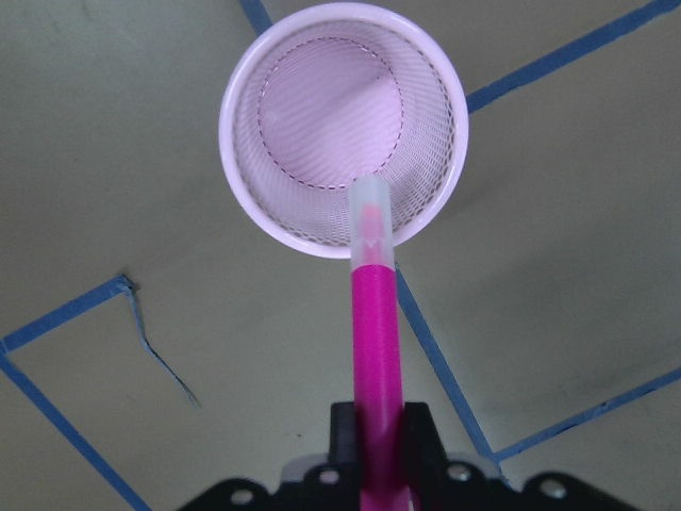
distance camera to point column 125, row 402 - 0.32 meters
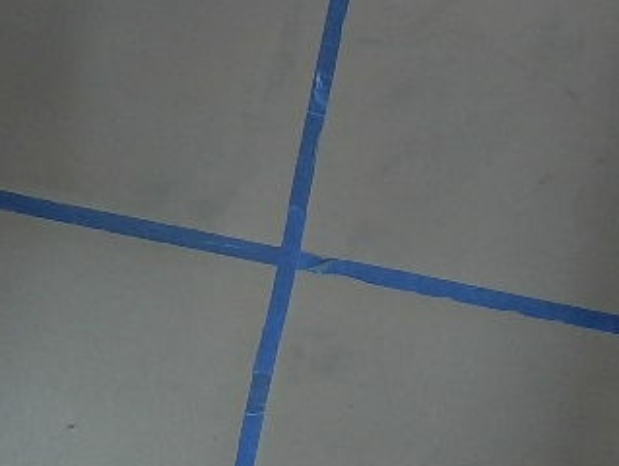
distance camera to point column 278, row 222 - 0.47 meters
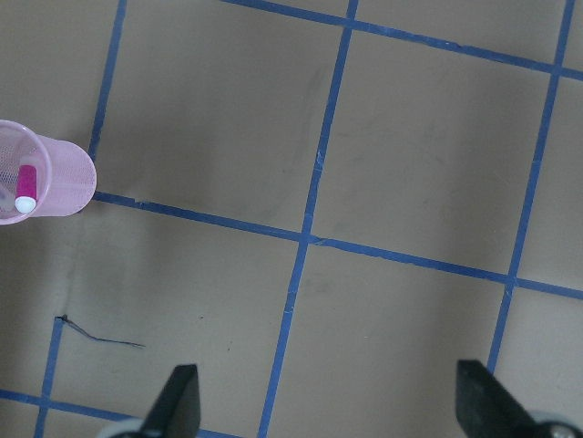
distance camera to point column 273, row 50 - 0.46 meters
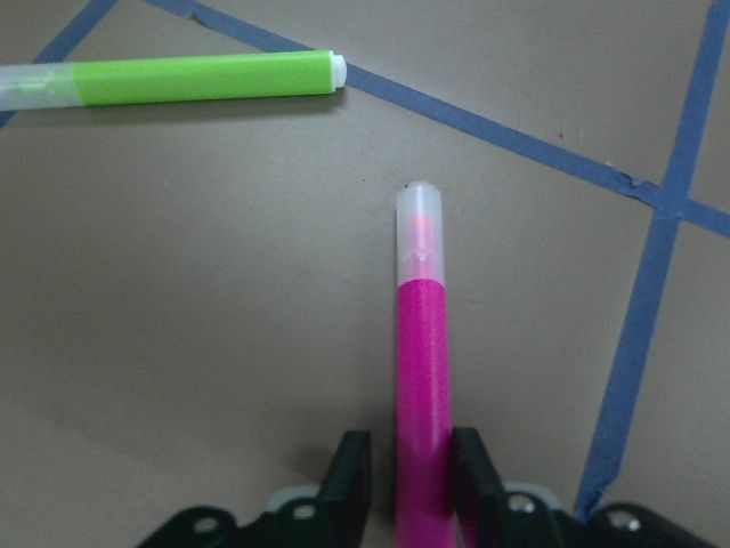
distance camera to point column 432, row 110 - 0.21 meters
